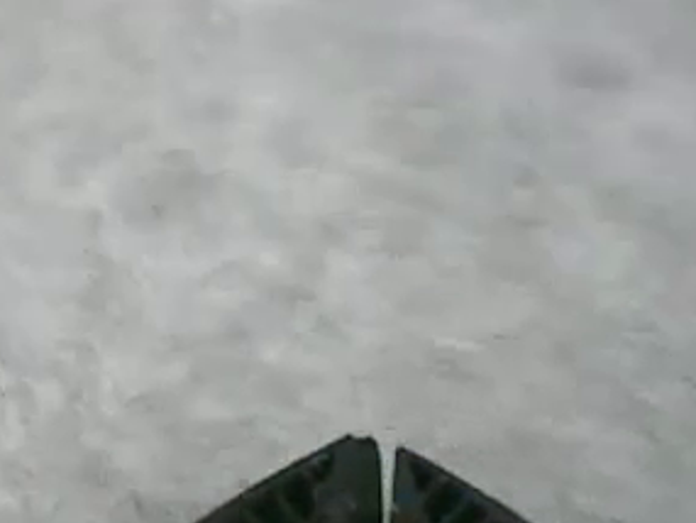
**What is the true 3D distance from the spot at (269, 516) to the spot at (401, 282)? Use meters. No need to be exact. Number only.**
0.11

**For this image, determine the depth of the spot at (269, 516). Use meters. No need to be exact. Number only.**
0.12

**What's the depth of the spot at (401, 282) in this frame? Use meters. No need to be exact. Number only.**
0.22

